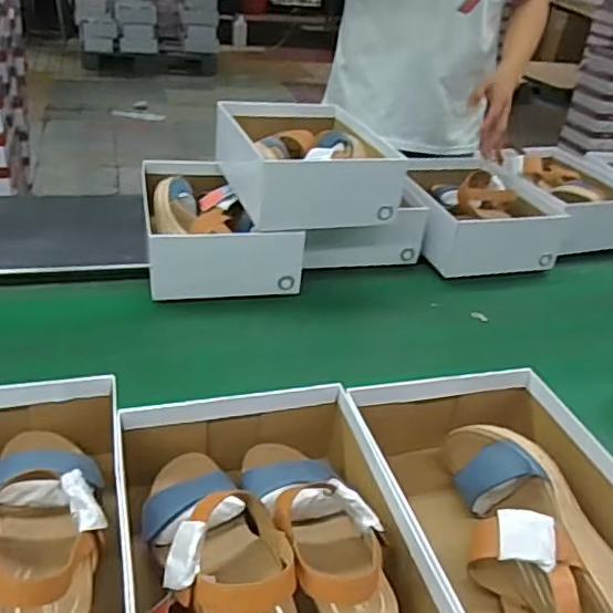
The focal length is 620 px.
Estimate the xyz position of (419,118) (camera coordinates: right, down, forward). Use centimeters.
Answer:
(25.1, -41.5, 138.1)

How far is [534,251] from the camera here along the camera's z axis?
1.163m

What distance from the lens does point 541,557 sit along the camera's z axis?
0.545 m

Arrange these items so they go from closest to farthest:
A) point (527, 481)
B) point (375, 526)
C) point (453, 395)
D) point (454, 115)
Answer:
point (375, 526), point (527, 481), point (453, 395), point (454, 115)

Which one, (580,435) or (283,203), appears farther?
(283,203)

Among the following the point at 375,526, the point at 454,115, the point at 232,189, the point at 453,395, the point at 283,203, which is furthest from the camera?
the point at 454,115

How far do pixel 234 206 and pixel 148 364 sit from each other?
12.08 inches

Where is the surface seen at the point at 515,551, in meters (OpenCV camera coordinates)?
(0.184, 0.217, 0.552)

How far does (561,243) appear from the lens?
1175mm

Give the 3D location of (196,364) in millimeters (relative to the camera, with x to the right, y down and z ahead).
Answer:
(-195, 103, 1107)

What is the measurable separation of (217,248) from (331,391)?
363mm

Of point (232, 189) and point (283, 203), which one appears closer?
point (283, 203)

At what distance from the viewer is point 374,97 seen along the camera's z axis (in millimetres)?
1357

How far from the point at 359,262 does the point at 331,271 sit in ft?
0.195

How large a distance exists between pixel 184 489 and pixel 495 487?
0.314 m

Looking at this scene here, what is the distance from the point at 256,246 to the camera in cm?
96.2

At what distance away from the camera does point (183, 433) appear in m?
0.642

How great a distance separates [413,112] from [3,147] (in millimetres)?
1370

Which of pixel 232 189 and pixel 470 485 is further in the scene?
pixel 232 189

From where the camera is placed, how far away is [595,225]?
47.79 inches

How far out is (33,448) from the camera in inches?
25.09

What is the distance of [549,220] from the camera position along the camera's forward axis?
1145 mm

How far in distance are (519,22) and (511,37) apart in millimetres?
34
